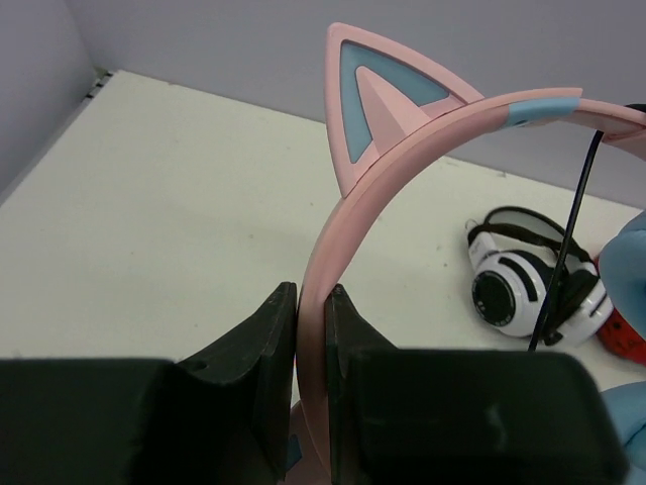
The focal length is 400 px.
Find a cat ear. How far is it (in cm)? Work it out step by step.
Position in the image: (387, 90)
Edges: (329, 29), (405, 135)
Size in pixels = √((405 − 329)² + (135 − 29)²) = 130 px
True size ≈ 4.3 cm
Depth = focal length × true size / size in pixels = 400 × 4.3 / 130 = 13.2 cm
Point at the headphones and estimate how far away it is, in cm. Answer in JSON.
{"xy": [510, 285], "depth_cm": 42.4}
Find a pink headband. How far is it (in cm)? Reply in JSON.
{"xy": [398, 110], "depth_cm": 13.0}
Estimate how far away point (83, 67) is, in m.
0.621
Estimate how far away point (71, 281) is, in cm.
44.2
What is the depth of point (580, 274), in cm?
44.0
